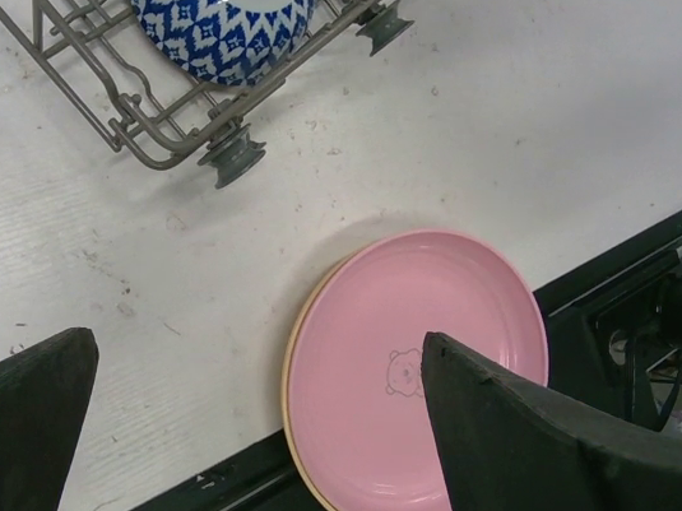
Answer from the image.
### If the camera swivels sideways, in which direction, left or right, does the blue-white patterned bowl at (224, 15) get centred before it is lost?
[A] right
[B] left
B

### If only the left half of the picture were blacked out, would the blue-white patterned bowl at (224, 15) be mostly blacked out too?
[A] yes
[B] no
A

